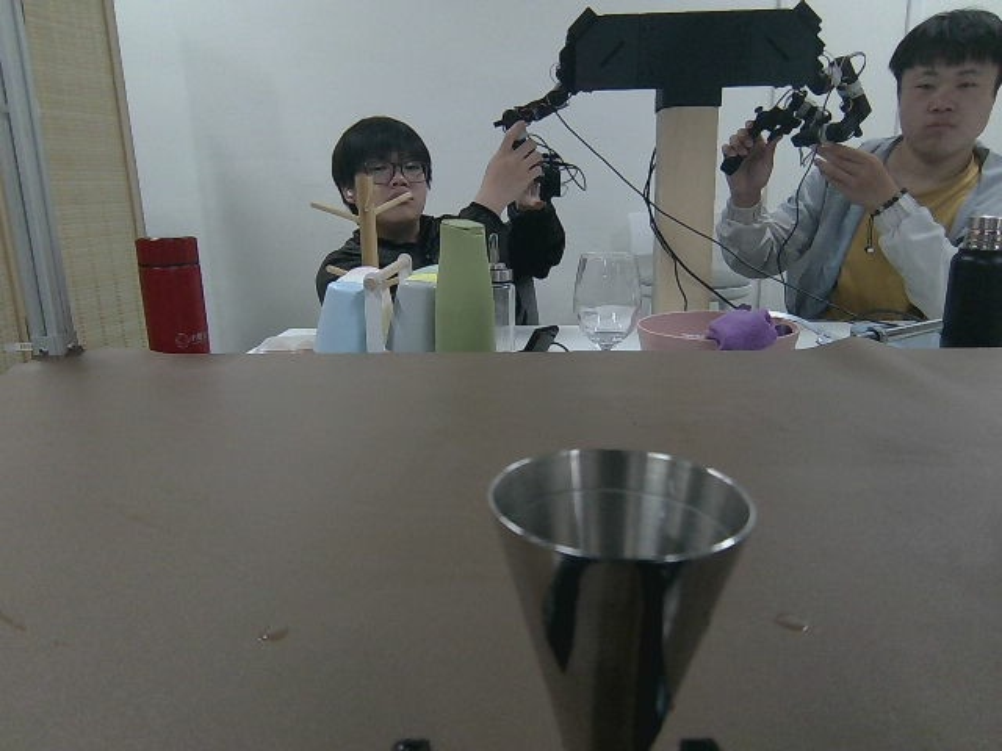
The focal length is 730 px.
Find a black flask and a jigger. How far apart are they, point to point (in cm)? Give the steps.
Black flask: pixel (973, 313), depth ~ 85.3 cm
Jigger: pixel (620, 540), depth ~ 15.3 cm
Difference across the image ~ 54.0 cm
Depth difference = 85.3 - 15.3 = 70.0 cm
Distance = sqrt(difference across the image**2 + depth difference**2) = sqrt(54.0**2 + 70.0**2) = 88.4 cm
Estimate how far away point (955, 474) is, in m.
0.427
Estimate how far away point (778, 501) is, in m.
0.400
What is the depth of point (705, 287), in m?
1.316
